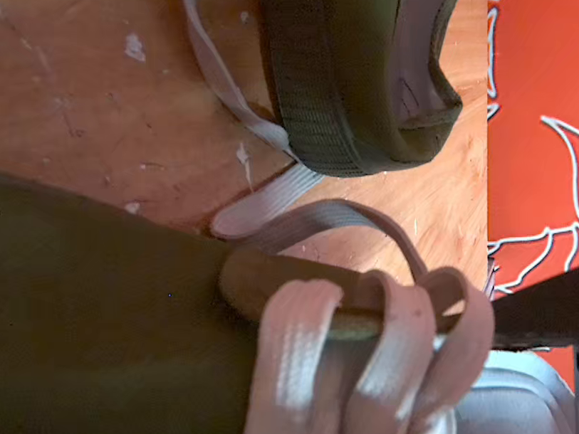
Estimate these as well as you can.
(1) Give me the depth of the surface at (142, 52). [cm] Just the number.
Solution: 14.8
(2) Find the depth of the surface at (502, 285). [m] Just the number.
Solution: 0.705
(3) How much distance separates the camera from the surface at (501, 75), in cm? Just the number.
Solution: 62.2
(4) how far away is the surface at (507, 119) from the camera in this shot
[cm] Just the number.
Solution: 63.3
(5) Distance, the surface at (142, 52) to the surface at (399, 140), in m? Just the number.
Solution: 0.089
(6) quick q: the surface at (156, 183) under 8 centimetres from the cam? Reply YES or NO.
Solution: NO
